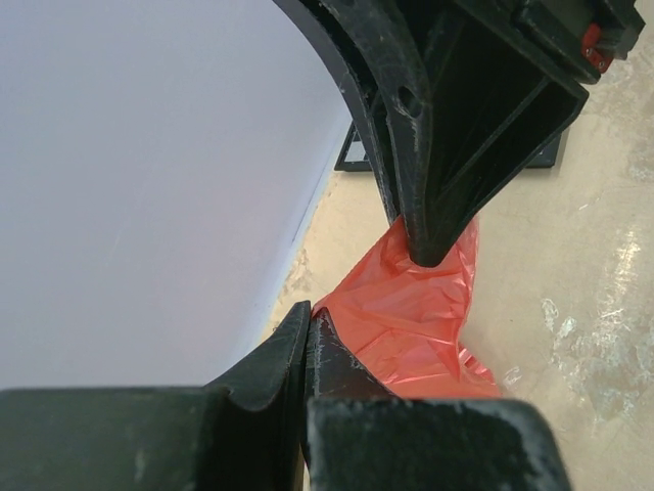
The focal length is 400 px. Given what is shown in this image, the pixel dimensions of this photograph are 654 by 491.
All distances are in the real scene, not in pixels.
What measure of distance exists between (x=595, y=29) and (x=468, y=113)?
3.9 centimetres

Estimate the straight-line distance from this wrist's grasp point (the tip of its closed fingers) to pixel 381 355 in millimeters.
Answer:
44

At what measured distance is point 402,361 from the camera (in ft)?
0.604

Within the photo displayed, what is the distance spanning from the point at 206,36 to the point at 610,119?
49.9 centimetres

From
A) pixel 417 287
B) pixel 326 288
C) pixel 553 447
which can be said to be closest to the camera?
pixel 553 447

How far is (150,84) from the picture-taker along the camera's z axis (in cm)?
48.1

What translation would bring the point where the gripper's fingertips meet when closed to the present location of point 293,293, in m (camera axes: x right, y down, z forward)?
(-0.052, 0.043, 0.461)

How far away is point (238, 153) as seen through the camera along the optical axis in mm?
583

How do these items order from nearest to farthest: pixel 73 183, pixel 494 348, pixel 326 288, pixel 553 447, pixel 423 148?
pixel 553 447, pixel 423 148, pixel 494 348, pixel 73 183, pixel 326 288

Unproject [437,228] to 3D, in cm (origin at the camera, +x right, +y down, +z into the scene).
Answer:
(3.7, -0.7, 14.2)

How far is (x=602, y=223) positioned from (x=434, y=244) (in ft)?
1.119

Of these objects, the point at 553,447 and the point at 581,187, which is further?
the point at 581,187

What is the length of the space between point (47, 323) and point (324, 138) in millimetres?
481

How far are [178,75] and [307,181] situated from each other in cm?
25.6

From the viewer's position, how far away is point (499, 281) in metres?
0.433

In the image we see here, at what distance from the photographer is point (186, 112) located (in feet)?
1.701

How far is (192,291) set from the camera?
56.4cm

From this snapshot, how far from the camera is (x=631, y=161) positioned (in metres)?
0.402

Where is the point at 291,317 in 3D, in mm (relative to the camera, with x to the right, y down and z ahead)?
(-13, 22, 128)

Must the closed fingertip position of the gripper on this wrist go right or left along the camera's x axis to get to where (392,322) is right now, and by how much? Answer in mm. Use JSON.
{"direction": "right", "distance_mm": 33}

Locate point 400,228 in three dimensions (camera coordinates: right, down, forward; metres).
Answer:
(0.026, -0.008, 0.159)

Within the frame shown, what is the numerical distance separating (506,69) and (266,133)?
0.539 meters

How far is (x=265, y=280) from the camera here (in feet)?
2.115

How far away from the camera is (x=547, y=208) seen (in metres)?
0.433

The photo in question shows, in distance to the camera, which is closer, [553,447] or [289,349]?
[553,447]

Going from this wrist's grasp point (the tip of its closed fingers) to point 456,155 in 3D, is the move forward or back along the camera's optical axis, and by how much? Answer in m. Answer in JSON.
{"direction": "back", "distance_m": 0.024}

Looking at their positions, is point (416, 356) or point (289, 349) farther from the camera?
point (416, 356)
